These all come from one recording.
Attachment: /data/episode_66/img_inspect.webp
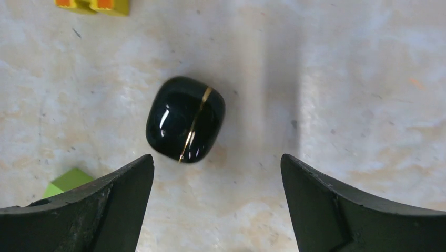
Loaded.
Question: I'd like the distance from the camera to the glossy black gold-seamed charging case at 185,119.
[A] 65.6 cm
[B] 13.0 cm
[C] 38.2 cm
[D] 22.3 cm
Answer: [B] 13.0 cm

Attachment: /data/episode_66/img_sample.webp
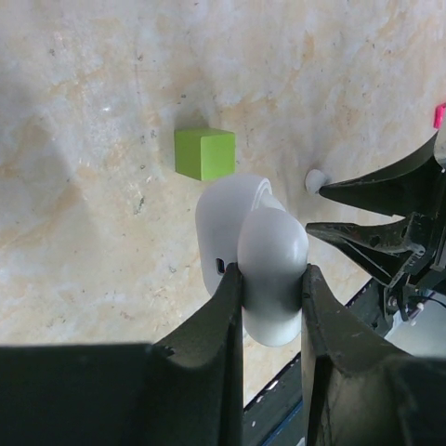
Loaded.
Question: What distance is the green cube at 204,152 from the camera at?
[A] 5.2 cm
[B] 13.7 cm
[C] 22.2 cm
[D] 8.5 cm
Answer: [C] 22.2 cm

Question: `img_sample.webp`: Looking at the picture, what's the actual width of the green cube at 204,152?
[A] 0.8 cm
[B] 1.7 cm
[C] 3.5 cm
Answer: [C] 3.5 cm

